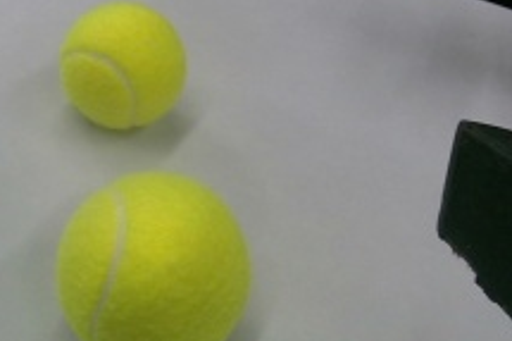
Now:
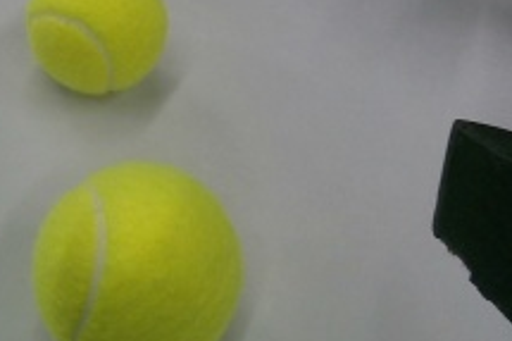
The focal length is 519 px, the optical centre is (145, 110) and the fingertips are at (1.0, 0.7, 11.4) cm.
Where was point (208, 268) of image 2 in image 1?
[217, 258]
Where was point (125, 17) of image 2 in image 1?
[148, 56]
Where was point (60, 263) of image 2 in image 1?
[82, 249]
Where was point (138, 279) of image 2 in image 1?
[153, 262]
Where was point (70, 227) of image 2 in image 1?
[93, 219]
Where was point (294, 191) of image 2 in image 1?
[303, 220]
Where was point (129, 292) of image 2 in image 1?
[144, 273]
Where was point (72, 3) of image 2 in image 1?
[102, 42]
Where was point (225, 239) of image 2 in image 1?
[234, 238]
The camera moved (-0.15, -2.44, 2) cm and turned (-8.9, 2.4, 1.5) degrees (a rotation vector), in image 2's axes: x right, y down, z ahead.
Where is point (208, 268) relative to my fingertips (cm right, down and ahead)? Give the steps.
Same point in image 1: (217, 258)
Lens distortion: small
With the camera's turn undone = (217, 258) rotated by (8.9, -2.4, -1.5) degrees = (196, 172)
Parallax in y = 172 − 268 = -96 px
Pixels from centre = 172 − 110 = 62 px
Depth = (focal length × move down − pixels from centre × move ahead) ÷ parallax = (519 × (-2.44) − 62 × 2) ÷ (-96) = (-1266.36 − 124) ÷ (-96) = -1390.36 ÷ (-96) = 14.5 cm
Right of the camera = (x − centre x) × depth ÷ focal length = (208 − 145) × 14.5 ÷ 519 = 1.8 cm
Down from the camera = (y − centre y) × depth ÷ focal length = (268 − 110) × 14.5 ÷ 519 = 4.4 cm
Offset = (right, down, depth) − fingertips = (1.8, 4.4, 14.5) − (1.0, 0.7, 11.4) = (0.8, 3.7, 3.1) cm
Would the fingertips close on that exact spot? no
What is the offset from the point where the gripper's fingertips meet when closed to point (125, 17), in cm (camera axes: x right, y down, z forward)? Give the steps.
Same point in image 1: (148, 56)
Lens distortion: small
With the camera's turn undone = (148, 56) rotated by (8.9, -2.4, -1.5) degrees = (123, -27)
Parallax in y = -27 − 17 = -44 px
Pixels from centre = -27 − 110 = -137 px
Depth = (focal length × move down − pixels from centre × move ahead) ÷ parallax = (519 × (-2.44) − (-137) × 2) ÷ (-44) = (-1266.36 − (-274)) ÷ (-44) = -992.36 ÷ (-44) = 22.6 cm
Right of the camera = (x − centre x) × depth ÷ focal length = (125 − 145) × 22.6 ÷ 519 = -0.9 cm
Down from the camera = (y − centre y) × depth ÷ focal length = (17 − 110) × 22.6 ÷ 519 = -4.0 cm
Offset = (right, down, depth) − fingertips = (-0.9, -4.0, 22.6) − (1.0, 0.7, 11.4) = (-1.9, -4.7, 11.2) cm
Would the fingertips close on that exact spot? no
